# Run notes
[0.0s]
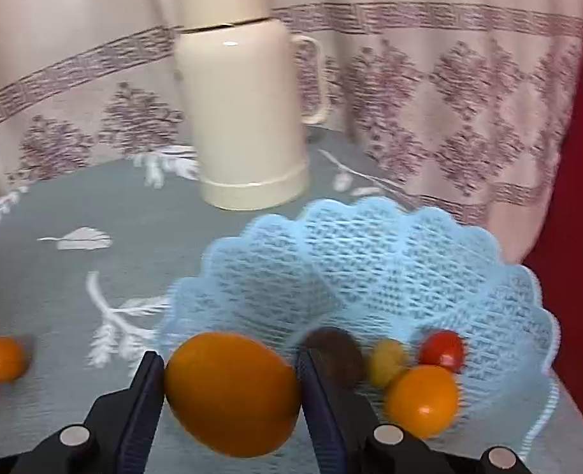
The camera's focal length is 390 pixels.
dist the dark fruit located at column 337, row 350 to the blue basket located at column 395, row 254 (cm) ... 10
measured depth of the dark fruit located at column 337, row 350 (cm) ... 21
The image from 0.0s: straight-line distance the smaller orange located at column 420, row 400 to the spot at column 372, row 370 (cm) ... 4
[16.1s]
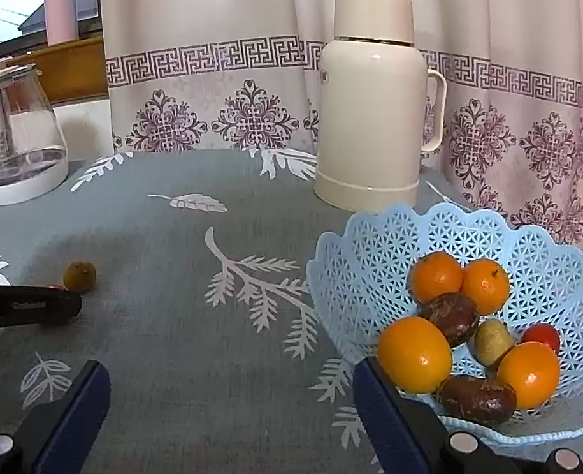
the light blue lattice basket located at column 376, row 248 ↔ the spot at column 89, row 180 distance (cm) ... 42
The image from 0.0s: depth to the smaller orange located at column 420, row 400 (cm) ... 17
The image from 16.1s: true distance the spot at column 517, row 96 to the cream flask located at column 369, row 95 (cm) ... 47
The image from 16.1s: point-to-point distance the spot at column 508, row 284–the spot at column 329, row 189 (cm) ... 24
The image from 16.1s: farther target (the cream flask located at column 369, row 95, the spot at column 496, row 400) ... cream flask located at column 369, row 95
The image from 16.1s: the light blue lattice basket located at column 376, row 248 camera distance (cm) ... 29
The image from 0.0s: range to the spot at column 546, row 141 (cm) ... 78
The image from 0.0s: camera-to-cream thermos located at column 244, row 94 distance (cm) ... 34
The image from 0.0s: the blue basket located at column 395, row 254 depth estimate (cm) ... 27
